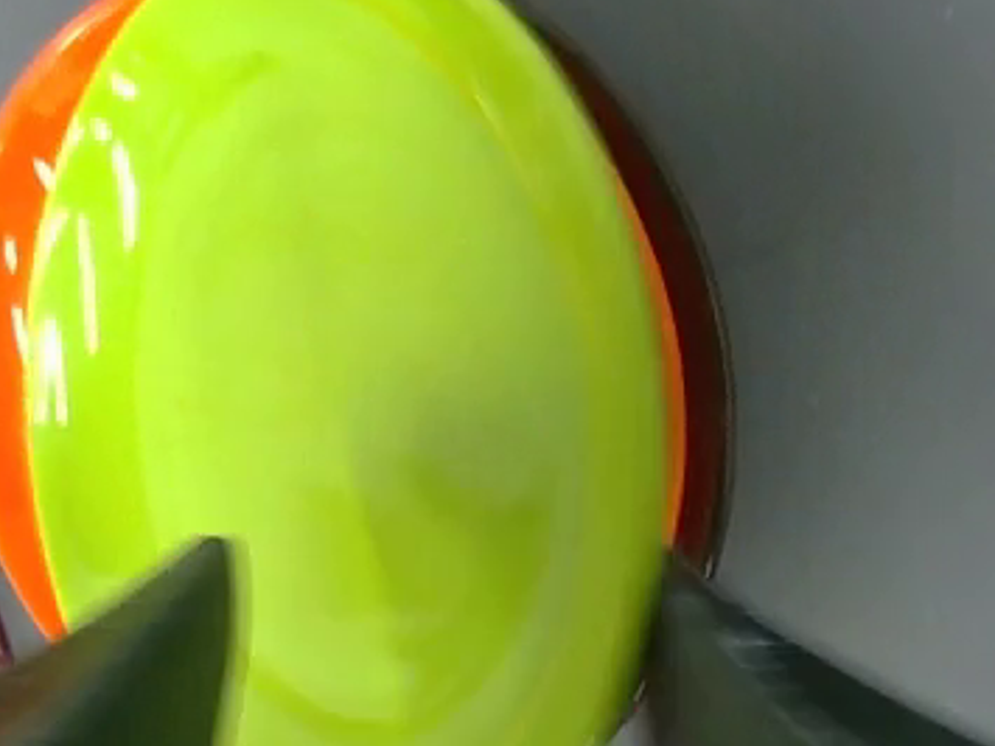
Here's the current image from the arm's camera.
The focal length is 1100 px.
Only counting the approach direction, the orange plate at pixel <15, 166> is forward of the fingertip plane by 8.1 cm.
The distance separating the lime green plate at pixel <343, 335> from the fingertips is 3.5 cm.
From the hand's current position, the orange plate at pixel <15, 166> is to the left.
